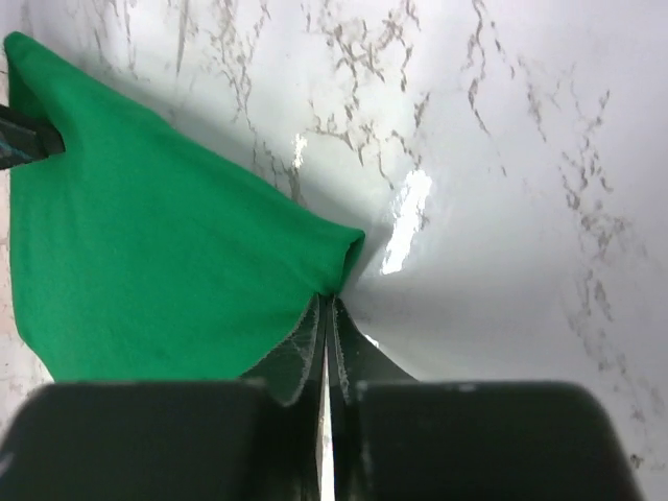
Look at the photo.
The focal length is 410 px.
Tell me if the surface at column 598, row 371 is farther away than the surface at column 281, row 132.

no

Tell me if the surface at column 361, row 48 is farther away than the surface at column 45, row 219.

no

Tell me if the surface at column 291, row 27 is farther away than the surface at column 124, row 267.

no

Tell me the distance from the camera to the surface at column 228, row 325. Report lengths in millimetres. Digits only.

175

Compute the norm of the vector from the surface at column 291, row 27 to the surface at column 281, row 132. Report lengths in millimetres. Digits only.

36

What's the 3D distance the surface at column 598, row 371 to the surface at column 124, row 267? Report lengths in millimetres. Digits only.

207

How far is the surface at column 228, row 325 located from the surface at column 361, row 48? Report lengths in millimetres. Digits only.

120

